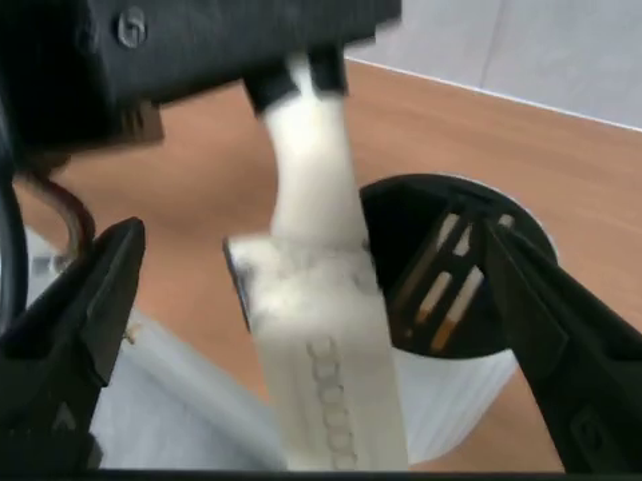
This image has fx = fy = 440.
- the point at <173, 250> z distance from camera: 59 cm.
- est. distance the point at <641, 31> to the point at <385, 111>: 33 cm.
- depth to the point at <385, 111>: 73 cm.
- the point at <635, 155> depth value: 64 cm.
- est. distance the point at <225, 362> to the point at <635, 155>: 61 cm.
